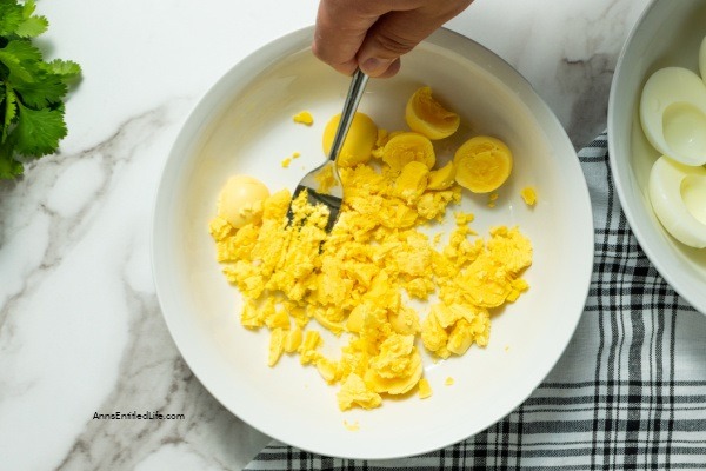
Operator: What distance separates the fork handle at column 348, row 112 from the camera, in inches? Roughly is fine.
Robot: Around 23 inches.
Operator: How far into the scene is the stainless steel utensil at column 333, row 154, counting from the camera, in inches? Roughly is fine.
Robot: It's roughly 23 inches from the lens.
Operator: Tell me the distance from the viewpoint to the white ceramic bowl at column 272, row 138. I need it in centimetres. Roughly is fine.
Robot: Approximately 61 centimetres.
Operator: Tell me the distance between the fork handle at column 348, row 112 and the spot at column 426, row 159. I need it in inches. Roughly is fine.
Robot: approx 2 inches
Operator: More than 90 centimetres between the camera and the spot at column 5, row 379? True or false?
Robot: False.
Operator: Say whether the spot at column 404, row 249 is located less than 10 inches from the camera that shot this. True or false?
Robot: False.
